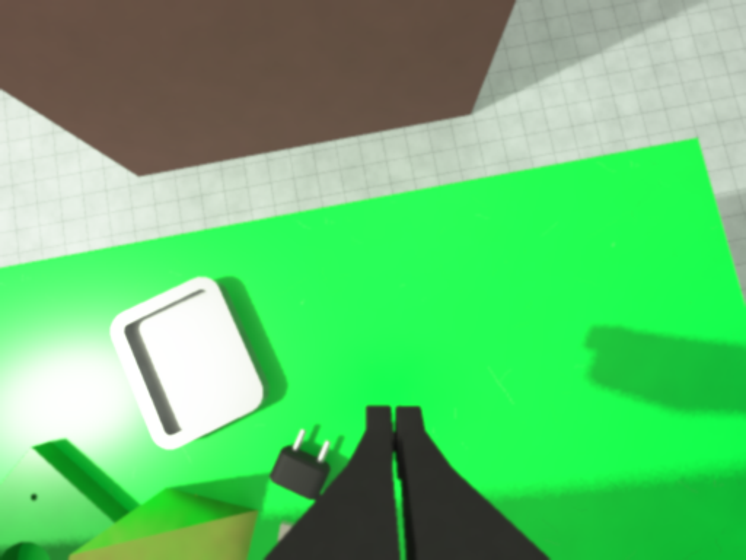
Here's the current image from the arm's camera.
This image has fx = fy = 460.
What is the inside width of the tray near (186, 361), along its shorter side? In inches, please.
2.6
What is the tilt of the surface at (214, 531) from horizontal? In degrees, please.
56
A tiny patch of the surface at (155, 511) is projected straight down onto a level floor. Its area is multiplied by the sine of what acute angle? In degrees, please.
0
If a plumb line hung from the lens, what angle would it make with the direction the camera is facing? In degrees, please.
7
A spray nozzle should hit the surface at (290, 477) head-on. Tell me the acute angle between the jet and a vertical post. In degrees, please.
0
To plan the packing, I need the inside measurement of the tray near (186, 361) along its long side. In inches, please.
3.4
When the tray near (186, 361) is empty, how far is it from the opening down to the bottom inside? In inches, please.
0.4
